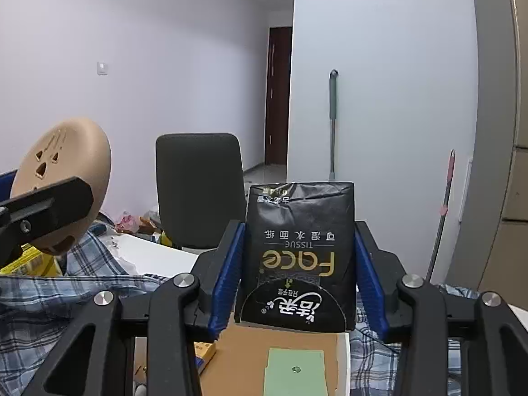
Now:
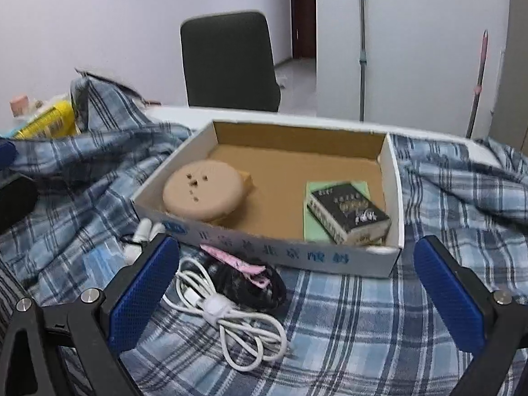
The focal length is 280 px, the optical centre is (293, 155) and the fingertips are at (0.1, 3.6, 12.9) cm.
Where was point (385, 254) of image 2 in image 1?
out of view
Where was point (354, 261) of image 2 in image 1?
out of view
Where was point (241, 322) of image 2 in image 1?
out of view
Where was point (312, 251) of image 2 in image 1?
out of view
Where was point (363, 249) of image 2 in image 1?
out of view
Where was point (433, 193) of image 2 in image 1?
[384, 355]
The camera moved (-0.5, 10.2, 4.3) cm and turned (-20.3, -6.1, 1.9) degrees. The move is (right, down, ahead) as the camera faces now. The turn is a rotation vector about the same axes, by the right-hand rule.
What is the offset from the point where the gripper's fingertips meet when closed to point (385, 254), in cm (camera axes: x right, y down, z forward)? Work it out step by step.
Same point in image 1: out of view, so can't triangulate
Depth ≈ 18.7 cm
Right of the camera ≈ 6.7 cm
Down from the camera ≈ 7.2 cm
Offset = (right, down, depth) - fingertips = (6.7, 7.2, 18.7) - (0.1, 3.6, 12.9) = (6.6, 3.6, 5.8) cm
Between the fingers? no
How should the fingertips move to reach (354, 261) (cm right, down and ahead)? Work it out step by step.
Same point in image 1: out of view, so can't triangulate
Depth ≈ 19.8 cm
Right of the camera ≈ 4.6 cm
Down from the camera ≈ 8.1 cm
Offset = (right, down, depth) - fingertips = (4.6, 8.1, 19.8) - (0.1, 3.6, 12.9) = (4.5, 4.5, 6.9) cm
Between the fingers? no
